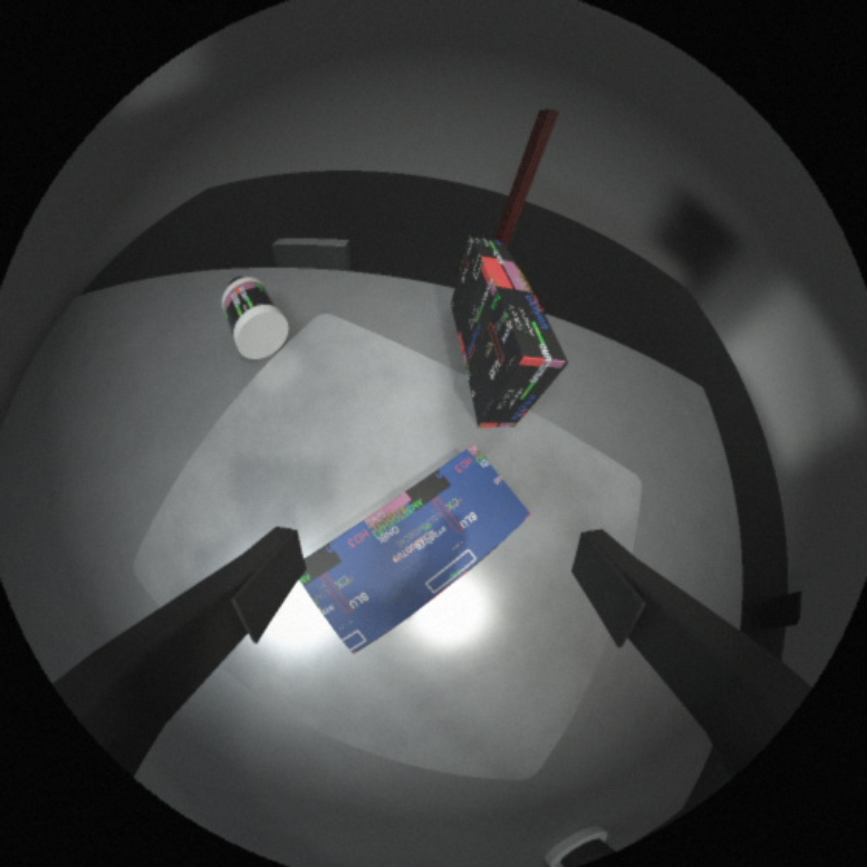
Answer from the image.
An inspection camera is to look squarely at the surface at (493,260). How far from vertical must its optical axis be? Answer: roughly 1 degree
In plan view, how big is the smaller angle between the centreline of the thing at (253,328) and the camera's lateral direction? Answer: roughly 50 degrees
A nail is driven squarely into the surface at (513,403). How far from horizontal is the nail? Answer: roughly 0 degrees
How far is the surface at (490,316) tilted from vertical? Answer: roughly 0 degrees
